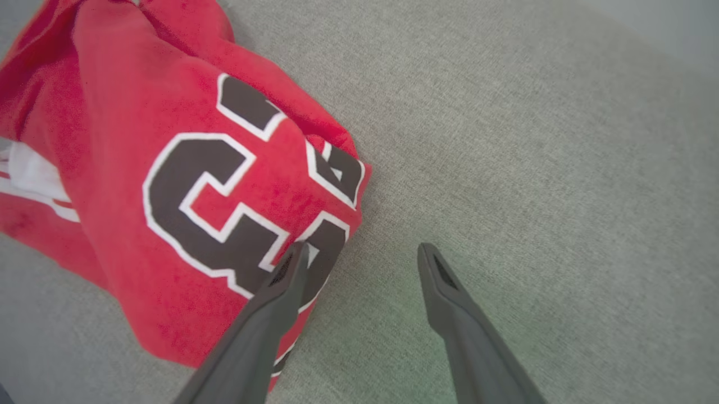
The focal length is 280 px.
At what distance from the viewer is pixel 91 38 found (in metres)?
0.107

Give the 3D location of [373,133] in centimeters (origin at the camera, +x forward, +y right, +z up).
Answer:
(15.4, 0.7, 3.8)

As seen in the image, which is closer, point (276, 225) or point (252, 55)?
point (276, 225)

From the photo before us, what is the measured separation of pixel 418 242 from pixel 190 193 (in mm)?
101

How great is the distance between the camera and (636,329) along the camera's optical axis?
13.0 cm

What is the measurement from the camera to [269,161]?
0.296ft

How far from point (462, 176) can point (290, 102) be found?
95 mm

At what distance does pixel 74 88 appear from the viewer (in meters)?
0.117

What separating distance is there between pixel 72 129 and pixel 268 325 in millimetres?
130

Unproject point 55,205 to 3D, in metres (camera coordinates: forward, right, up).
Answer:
(0.123, -0.142, -0.002)

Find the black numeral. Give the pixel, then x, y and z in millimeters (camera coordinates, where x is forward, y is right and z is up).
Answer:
[244,238], at (90, -38, -12)

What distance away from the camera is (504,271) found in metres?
0.136

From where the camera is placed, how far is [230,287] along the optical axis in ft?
0.306

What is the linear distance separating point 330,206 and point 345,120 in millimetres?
77

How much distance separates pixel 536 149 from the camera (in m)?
0.153

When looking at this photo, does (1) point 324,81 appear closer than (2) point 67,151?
No

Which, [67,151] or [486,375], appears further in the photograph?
[67,151]

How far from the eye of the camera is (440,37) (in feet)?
0.578
